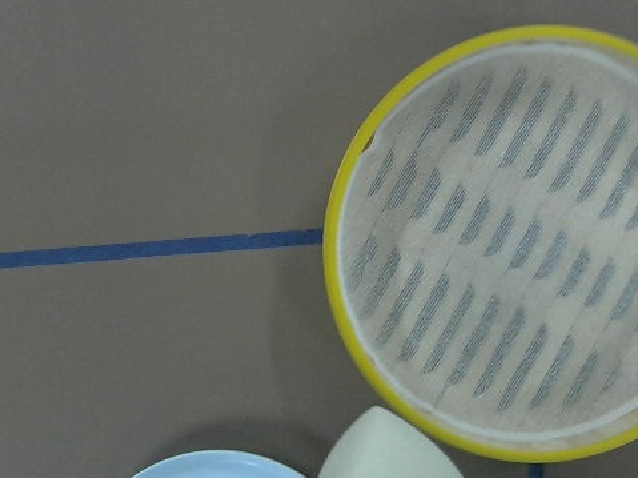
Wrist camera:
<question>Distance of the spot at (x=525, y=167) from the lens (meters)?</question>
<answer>Roughly 0.355m</answer>
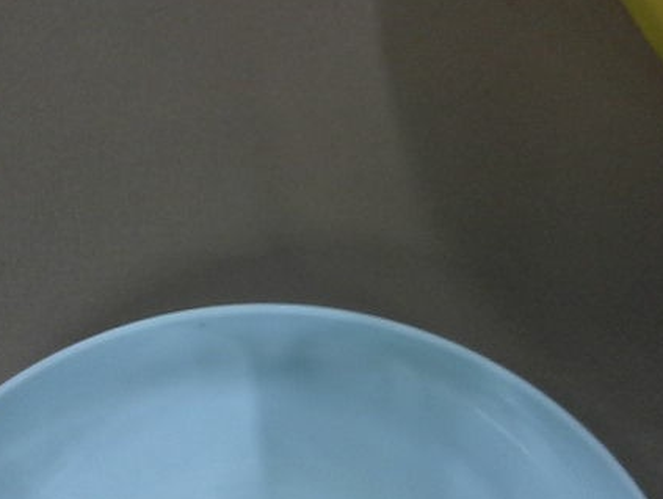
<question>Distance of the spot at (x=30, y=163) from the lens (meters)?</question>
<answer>Roughly 0.162m</answer>
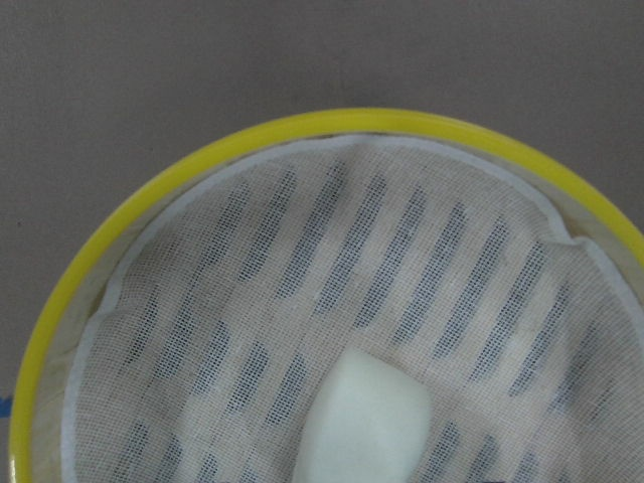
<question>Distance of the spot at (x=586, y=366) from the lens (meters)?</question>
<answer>Roughly 0.193m</answer>
